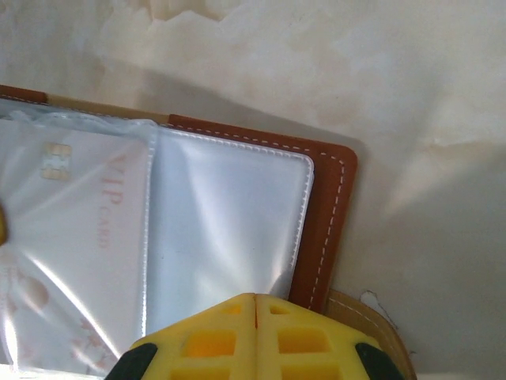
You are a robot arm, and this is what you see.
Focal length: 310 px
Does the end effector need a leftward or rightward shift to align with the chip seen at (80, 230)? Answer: left
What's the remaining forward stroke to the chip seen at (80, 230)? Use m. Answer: 0.016
